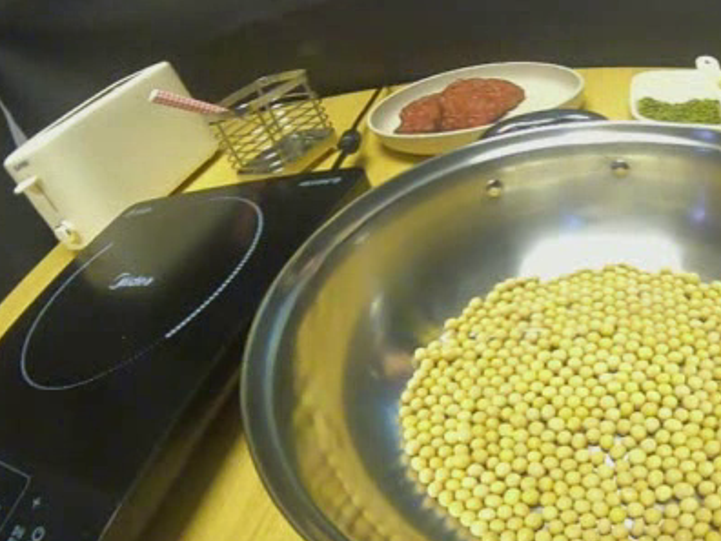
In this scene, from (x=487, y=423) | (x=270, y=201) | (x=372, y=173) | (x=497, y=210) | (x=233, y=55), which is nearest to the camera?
(x=487, y=423)

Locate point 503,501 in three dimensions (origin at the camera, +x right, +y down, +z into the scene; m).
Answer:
(0.053, 0.095, 0.195)

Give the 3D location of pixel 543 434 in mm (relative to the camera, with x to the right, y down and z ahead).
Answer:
(72, 71, 214)

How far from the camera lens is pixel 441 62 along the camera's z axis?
2.243ft

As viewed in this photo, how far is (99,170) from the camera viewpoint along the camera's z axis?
0.57m

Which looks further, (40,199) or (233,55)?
(233,55)

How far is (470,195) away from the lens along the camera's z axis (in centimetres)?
30.9

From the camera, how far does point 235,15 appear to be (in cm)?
73.0

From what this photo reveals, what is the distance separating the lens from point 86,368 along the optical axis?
31.0 cm

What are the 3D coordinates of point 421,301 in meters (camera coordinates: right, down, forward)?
(0.031, 0.017, 0.295)

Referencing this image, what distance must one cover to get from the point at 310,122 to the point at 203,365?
0.38 m

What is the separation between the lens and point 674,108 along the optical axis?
43.5 centimetres

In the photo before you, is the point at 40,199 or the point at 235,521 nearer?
the point at 235,521

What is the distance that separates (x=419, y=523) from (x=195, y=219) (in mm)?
314

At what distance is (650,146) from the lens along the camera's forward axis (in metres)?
0.28

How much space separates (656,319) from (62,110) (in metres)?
0.95

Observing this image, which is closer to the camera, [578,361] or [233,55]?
[578,361]

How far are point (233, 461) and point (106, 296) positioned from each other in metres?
0.18

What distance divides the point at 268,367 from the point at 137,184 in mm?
458

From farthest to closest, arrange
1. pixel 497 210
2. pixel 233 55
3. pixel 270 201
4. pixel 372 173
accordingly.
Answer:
pixel 233 55
pixel 372 173
pixel 270 201
pixel 497 210

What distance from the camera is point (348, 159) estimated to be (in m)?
0.56

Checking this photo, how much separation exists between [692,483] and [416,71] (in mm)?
652

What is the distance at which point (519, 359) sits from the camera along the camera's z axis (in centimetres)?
25.2
